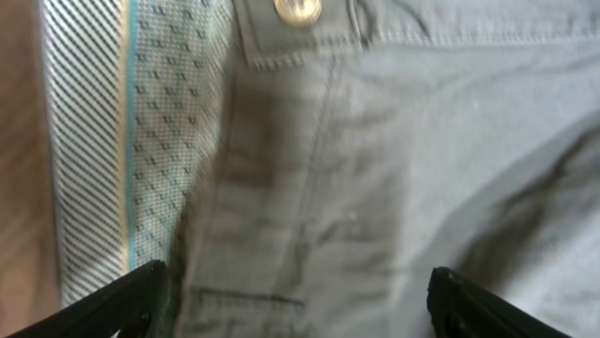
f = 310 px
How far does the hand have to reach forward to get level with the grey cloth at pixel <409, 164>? 51 millimetres
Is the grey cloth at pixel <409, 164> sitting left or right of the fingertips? Right
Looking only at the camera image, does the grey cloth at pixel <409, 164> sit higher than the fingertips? Yes
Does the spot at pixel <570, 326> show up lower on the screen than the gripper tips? Yes
